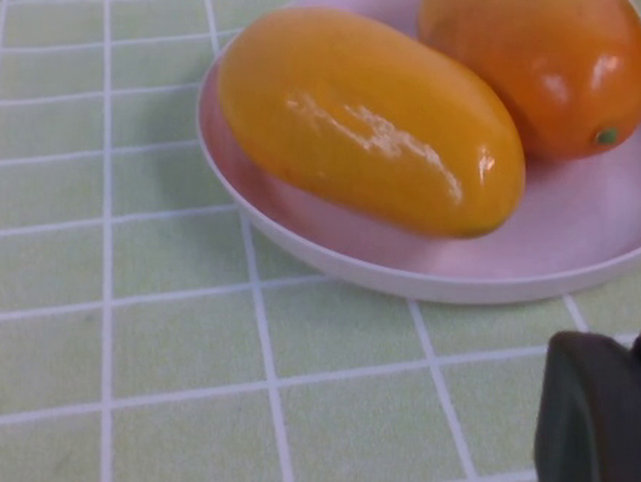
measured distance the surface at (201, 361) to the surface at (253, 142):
72 mm
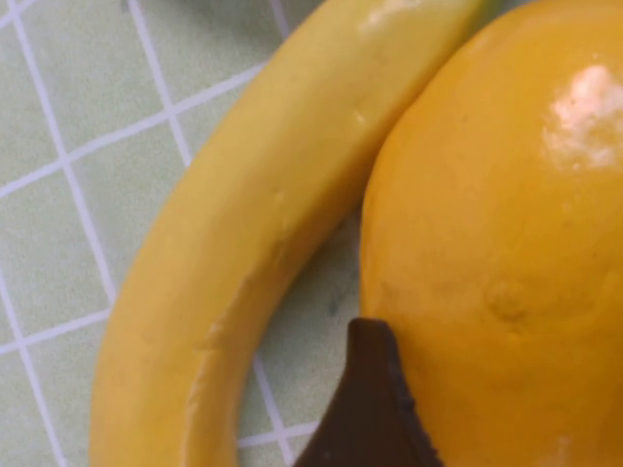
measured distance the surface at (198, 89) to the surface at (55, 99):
59 mm
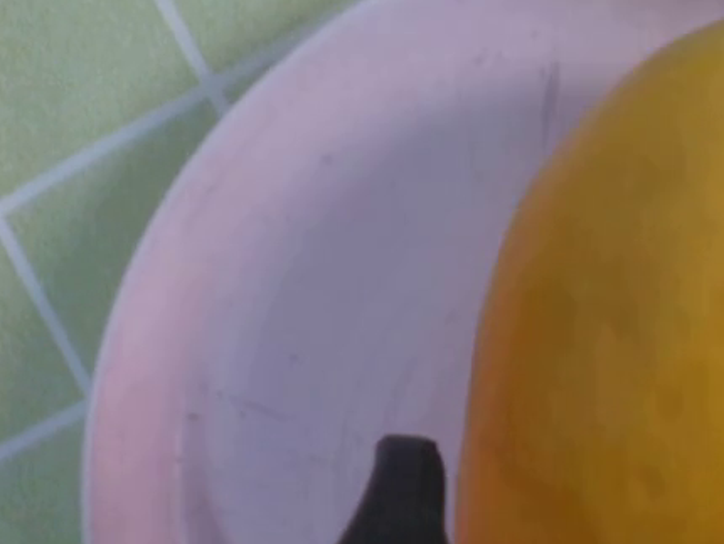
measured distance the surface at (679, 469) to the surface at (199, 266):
102 mm
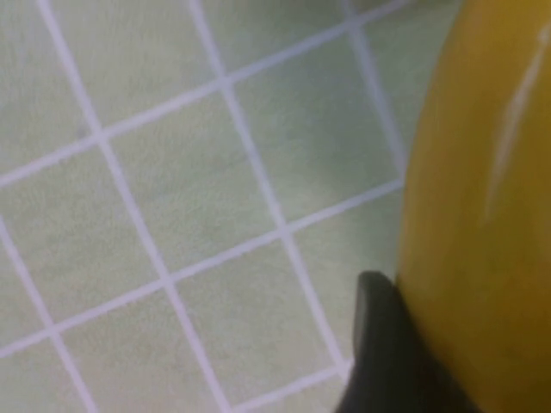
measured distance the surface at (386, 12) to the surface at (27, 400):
178 mm
